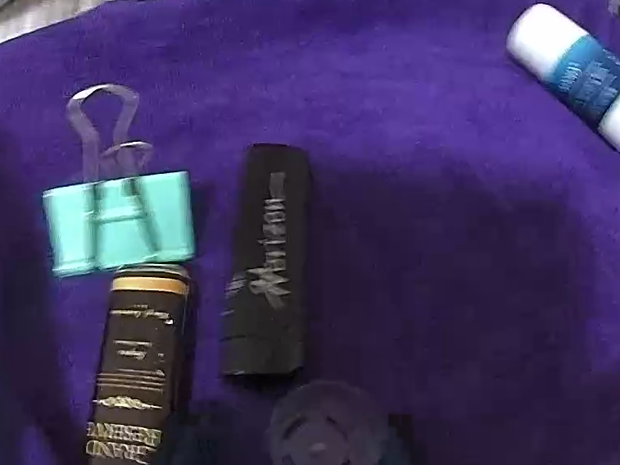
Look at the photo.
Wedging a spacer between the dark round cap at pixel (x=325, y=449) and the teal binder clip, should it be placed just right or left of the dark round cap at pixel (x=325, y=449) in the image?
left
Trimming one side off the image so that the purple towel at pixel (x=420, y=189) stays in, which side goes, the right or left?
left
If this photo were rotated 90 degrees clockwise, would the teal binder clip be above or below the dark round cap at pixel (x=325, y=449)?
above
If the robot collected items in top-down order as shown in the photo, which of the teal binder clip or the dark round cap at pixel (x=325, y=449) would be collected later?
the dark round cap
